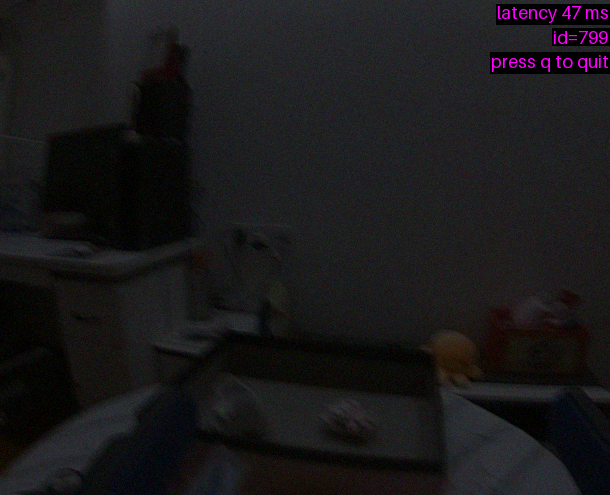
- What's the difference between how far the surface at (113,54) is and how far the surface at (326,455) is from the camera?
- 136.0 centimetres
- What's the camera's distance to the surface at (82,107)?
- 173.4 centimetres
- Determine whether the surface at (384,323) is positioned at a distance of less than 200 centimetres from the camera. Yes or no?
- yes
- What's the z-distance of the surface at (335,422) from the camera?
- 40.1 centimetres
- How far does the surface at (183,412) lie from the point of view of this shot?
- 10.1 centimetres
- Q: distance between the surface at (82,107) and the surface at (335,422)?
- 192.7 centimetres
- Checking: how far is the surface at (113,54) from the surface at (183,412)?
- 201.0 centimetres
